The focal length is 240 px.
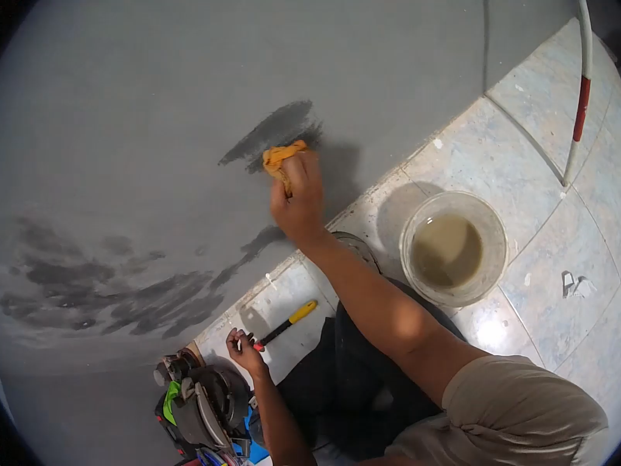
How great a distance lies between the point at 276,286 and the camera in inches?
28.78

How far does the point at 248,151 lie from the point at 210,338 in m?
0.85

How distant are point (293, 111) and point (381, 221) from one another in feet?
1.34

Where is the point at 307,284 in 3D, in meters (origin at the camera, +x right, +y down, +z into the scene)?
(-0.009, 0.152, 0.692)

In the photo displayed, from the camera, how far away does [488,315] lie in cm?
44.6

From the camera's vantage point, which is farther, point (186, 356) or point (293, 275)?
point (186, 356)

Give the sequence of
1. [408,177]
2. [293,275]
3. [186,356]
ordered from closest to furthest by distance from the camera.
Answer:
[408,177] < [293,275] < [186,356]

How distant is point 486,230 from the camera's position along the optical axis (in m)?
0.39

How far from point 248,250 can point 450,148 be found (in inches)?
23.33

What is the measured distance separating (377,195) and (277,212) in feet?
1.19

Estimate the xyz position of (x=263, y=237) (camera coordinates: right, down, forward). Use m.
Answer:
(-0.109, 0.010, 0.542)

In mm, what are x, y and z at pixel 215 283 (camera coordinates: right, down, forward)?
(-259, 137, 605)

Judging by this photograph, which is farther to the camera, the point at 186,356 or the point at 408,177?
the point at 186,356

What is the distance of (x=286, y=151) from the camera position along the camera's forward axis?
0.33 meters

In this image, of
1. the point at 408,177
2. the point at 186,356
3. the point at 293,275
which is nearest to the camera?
the point at 408,177

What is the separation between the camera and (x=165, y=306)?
546 mm

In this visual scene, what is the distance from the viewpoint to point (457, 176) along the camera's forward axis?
1.722ft

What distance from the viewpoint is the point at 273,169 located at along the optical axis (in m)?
0.33

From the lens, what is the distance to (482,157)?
1.605ft

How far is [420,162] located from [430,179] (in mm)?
56

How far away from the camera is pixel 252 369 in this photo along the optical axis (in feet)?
1.75

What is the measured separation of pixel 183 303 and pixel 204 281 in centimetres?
13.4
